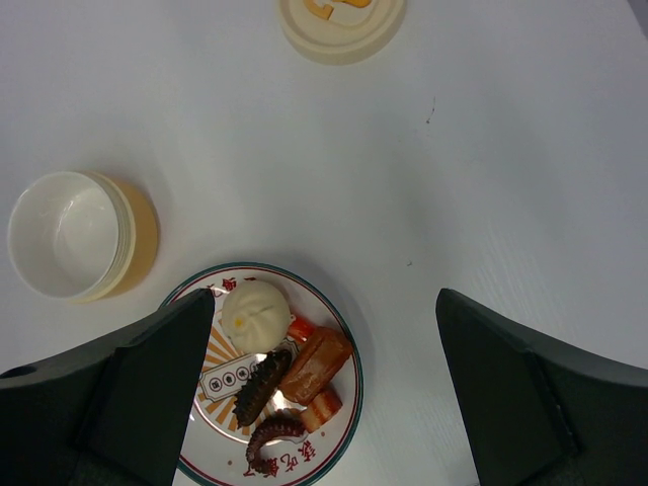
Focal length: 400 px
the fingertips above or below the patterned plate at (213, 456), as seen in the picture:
above
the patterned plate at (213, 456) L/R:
left
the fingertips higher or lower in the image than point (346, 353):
higher
